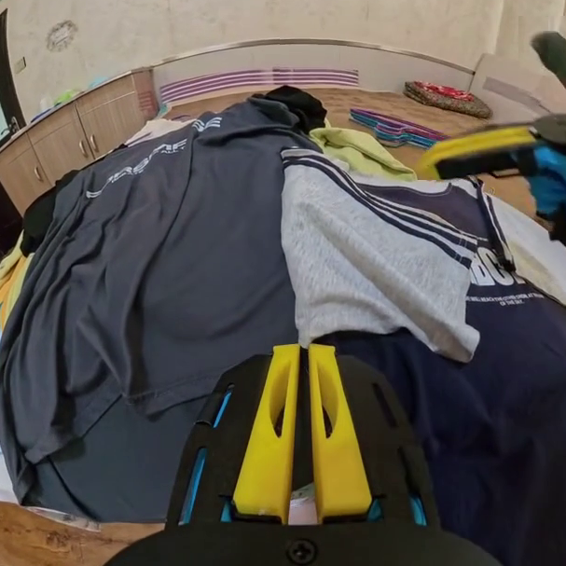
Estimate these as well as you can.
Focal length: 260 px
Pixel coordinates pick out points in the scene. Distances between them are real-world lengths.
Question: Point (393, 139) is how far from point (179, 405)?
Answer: 65.6 centimetres

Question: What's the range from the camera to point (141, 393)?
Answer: 15.0 centimetres

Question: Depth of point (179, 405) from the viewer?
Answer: 16.0 centimetres

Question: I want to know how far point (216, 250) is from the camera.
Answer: 22.4 centimetres

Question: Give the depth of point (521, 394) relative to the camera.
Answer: 14.0 centimetres

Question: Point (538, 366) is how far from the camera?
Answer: 15.4 centimetres

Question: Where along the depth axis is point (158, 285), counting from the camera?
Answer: 18.9 centimetres

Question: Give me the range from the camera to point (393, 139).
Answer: 54.7 centimetres

